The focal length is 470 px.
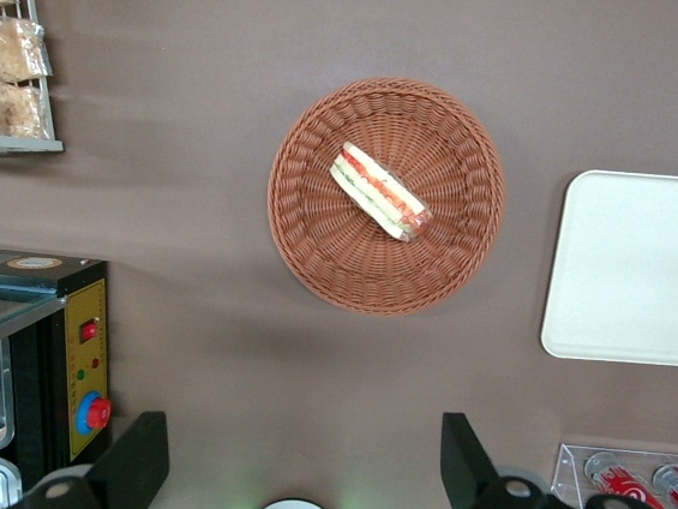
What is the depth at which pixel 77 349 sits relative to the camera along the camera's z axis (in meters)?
0.592

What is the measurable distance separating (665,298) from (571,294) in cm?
13.2

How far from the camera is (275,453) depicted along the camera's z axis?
0.713 meters

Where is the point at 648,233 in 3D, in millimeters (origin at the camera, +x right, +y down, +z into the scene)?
(422, -28, 628)

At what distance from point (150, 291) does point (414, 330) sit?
0.385m

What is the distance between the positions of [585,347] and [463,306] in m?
0.187

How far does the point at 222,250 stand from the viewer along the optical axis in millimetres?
656

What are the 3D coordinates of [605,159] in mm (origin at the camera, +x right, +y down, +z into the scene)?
(352, -126, 614)

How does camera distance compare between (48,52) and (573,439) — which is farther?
(573,439)

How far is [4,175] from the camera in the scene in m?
0.645

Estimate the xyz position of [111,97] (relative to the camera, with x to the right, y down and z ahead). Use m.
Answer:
(-0.301, -0.207, 0.621)

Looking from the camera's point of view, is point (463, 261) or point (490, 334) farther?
point (490, 334)

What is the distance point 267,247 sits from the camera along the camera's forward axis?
653mm

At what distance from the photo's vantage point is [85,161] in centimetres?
63.8

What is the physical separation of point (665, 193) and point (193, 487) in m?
0.815

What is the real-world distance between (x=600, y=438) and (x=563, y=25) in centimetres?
58.7

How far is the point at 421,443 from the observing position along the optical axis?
2.302ft

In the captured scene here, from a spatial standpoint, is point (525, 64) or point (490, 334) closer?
point (525, 64)

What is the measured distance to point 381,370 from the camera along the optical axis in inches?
26.82

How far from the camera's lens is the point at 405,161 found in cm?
60.6

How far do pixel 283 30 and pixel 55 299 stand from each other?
1.412 feet
